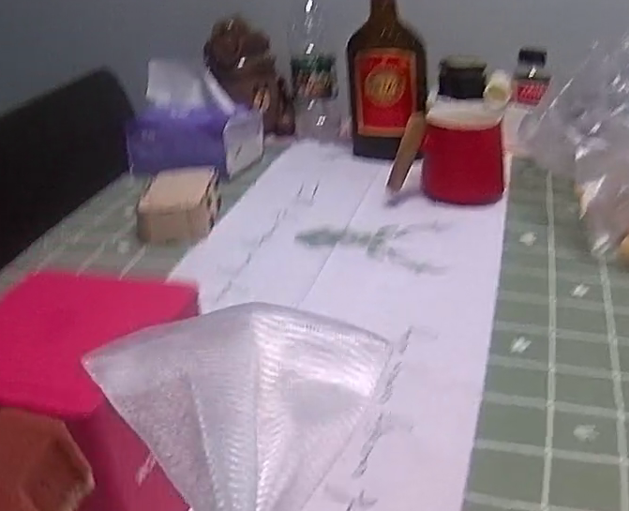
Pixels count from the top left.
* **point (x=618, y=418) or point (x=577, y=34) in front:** Point (x=618, y=418)
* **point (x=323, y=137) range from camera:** 0.977 metres
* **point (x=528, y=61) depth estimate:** 0.904 metres
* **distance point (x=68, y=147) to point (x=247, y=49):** 0.286 metres
